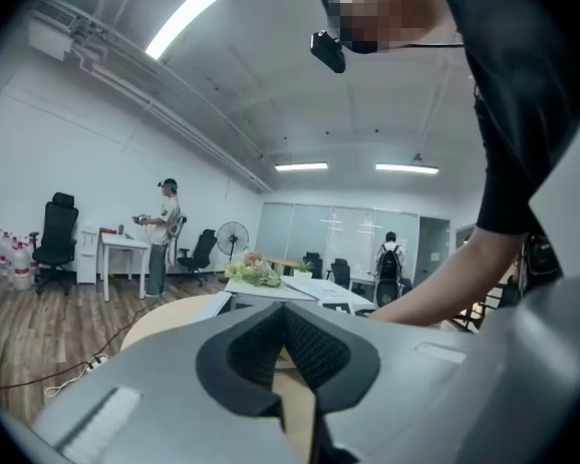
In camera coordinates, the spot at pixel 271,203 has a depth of 5.46 m.
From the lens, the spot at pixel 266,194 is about 5.64 m away.
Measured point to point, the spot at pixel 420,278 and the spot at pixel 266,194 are 6.22 m apart.
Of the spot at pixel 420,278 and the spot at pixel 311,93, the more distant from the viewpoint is the spot at pixel 420,278.
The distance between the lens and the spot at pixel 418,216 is 3.53 m.
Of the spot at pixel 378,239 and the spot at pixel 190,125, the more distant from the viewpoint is the spot at pixel 378,239.
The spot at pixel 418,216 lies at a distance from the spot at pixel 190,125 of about 5.88 m.
